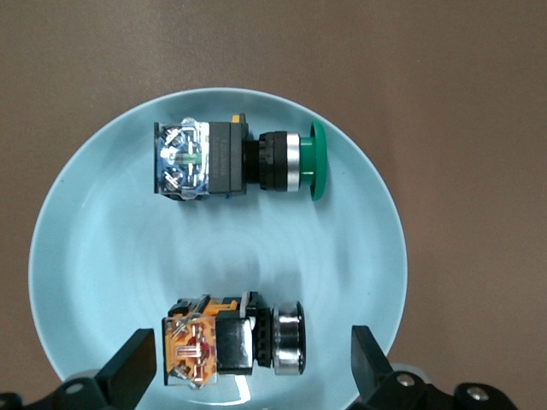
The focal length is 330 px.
Q: If I flick the light blue plate at (103, 255) sideways toward whichever left-or-right border of the image is farthest, does it go left or right?
A: Right.
Q: When the light blue plate at (103, 255) is dragged toward the photo's centre, which side of it leads, left or right?
A: Right.
